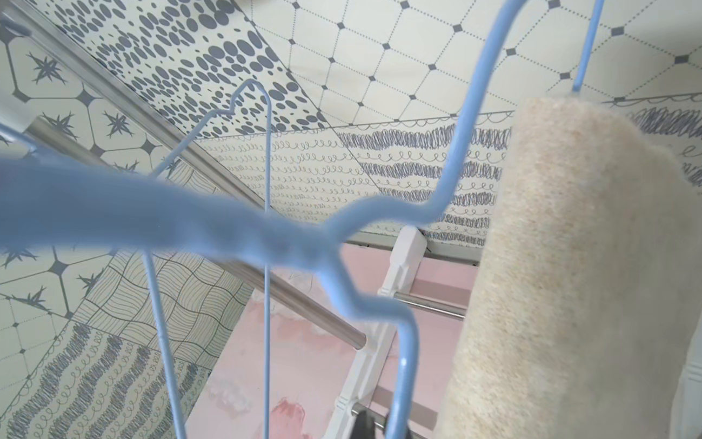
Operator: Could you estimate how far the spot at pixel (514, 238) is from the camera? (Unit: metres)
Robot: 0.150 m
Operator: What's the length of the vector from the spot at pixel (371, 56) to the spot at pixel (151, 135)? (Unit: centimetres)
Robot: 52.9 cm
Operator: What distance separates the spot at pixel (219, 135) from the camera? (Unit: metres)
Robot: 0.644 m
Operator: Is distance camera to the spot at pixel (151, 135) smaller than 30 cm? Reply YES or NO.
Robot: NO
